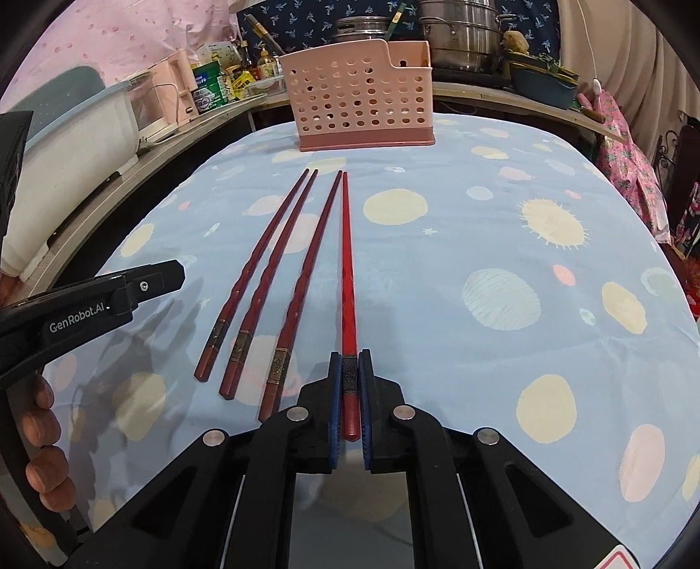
Input: What distance separates the spot at (258,305) from the camera in centimetres?
Output: Approximately 16.0 centimetres.
Input: What distance separates the spot at (348,248) from the camera in centimetres?
Output: About 18.0 centimetres from the camera.
Input: Estimate how far the spot at (348,248) lies from the spot at (501,156) in the physical scene. Measure in centimetres.
Output: ~24.1 centimetres
Input: Is the spot at (219,271) nearer the camera than the spot at (151,250), or is it the reverse?
Output: That's the spot at (219,271).
Input: Can you tell if the spot at (142,442) is more than 30 centimetres away from the camera?
Output: No
